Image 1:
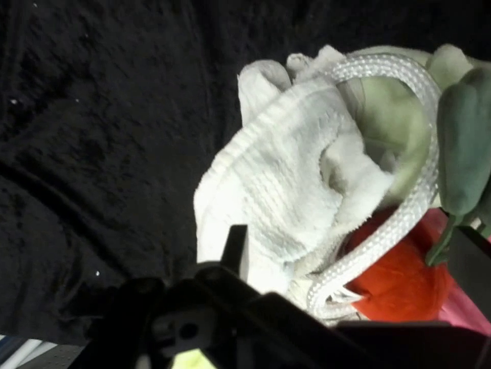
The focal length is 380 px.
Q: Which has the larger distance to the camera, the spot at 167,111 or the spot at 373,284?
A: the spot at 167,111
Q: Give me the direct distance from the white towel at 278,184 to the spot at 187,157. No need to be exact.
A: approximately 156 mm
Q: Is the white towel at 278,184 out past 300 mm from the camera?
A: no
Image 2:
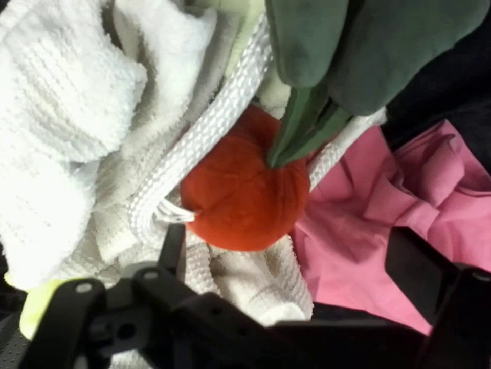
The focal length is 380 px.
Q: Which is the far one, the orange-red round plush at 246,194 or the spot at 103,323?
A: the orange-red round plush at 246,194
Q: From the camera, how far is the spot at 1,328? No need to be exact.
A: approximately 1108 mm
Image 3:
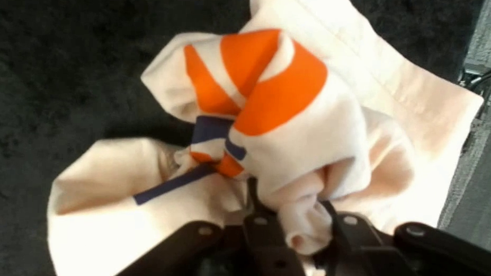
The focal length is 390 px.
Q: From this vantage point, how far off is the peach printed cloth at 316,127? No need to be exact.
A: approximately 137 mm
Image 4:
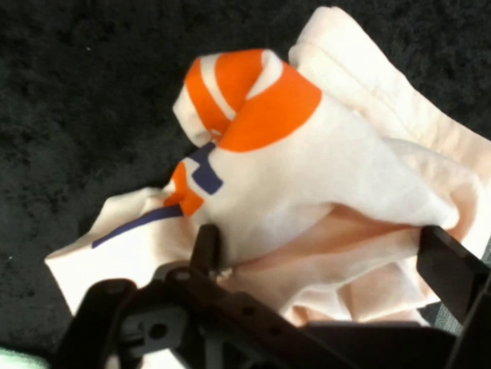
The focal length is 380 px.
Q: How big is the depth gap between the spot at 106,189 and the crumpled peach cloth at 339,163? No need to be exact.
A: approximately 57 mm
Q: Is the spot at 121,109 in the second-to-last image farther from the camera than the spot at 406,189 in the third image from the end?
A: no
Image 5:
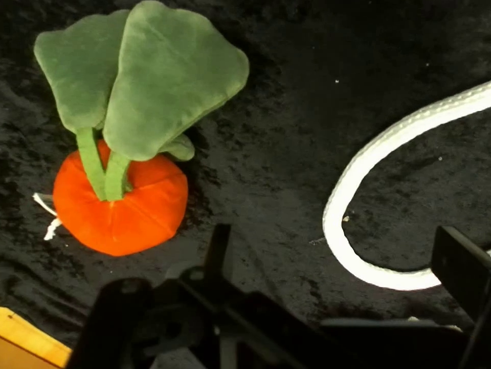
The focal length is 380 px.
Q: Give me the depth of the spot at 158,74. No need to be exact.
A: approximately 184 mm
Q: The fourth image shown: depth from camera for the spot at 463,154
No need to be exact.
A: approximately 187 mm
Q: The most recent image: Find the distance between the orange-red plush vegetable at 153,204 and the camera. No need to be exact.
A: approximately 224 mm
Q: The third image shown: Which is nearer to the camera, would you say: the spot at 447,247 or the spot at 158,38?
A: the spot at 447,247
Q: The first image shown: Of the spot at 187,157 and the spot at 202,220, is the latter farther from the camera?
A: no
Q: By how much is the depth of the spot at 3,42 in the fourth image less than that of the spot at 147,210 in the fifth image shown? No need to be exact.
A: 54 mm
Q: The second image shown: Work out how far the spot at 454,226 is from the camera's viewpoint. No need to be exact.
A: approximately 263 mm
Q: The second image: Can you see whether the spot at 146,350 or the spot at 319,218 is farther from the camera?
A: the spot at 319,218
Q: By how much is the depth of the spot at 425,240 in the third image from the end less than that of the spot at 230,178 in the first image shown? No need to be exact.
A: 123 mm
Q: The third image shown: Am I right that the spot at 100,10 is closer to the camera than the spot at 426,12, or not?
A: yes
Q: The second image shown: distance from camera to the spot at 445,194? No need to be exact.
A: approximately 259 mm
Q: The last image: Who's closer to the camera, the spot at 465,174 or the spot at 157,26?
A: the spot at 157,26
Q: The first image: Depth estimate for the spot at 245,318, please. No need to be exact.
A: approximately 90 mm
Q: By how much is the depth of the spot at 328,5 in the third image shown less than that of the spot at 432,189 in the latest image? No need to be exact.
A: 67 mm
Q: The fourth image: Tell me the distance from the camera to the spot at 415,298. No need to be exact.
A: approximately 158 mm
